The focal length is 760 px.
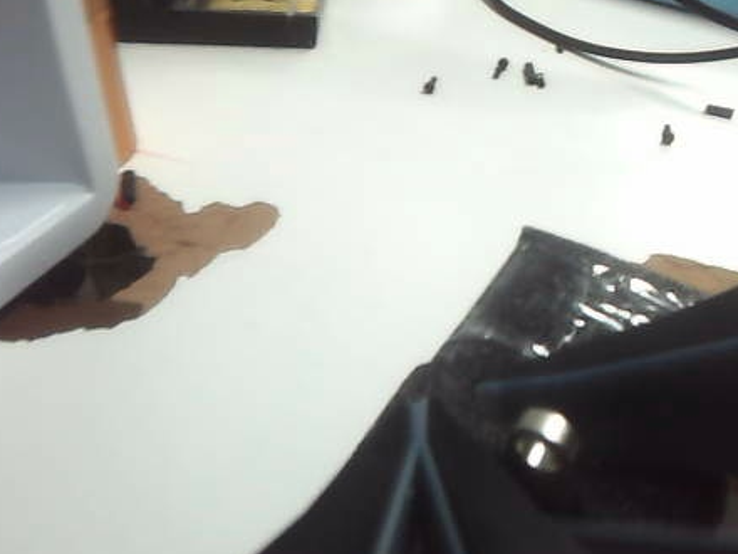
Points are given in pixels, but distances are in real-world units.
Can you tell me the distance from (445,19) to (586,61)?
3.11 inches

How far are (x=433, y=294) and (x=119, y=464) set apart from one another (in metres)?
0.102

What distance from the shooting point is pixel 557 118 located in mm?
313

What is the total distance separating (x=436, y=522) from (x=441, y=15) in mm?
351

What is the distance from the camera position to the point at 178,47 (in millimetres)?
369

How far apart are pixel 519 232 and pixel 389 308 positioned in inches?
2.23

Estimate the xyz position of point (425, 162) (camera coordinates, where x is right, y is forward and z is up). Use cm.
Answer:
(2.2, 29.5, 4.5)

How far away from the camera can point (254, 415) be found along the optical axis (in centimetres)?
21.4

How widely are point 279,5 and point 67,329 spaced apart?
0.208 meters

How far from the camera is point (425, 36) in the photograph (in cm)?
37.2

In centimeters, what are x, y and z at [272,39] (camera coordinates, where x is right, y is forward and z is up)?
(-4.6, 36.3, 11.4)

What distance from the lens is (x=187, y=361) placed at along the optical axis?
0.229 m

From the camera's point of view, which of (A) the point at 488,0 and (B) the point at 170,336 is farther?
(A) the point at 488,0

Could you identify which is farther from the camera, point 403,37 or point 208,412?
point 403,37

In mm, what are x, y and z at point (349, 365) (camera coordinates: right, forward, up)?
(-6, 224, -26)

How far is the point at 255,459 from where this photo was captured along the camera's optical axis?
0.669ft

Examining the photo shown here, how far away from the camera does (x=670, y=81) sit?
331 mm

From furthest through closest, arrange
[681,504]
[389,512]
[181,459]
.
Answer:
[181,459] > [681,504] > [389,512]

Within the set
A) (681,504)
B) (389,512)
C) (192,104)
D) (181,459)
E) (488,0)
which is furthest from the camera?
(488,0)

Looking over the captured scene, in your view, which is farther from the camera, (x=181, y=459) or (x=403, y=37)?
(x=403, y=37)

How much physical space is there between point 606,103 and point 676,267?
0.356 ft

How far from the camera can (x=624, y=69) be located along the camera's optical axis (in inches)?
13.35

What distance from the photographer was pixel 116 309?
0.794 feet
